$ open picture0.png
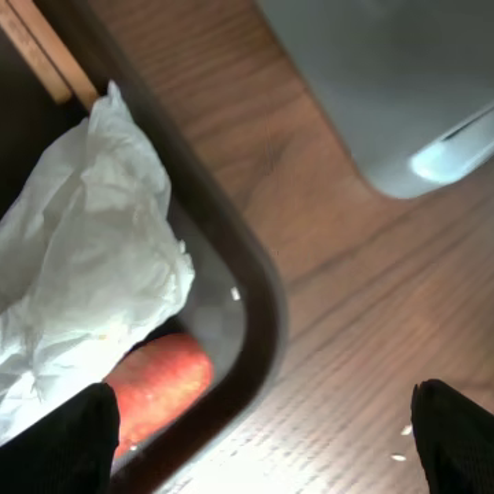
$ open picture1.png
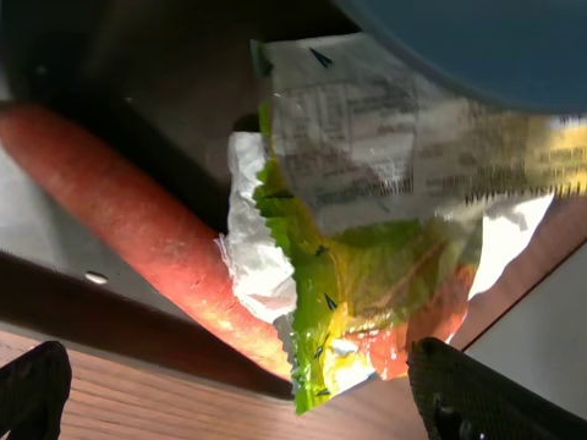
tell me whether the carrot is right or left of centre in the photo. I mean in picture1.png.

left

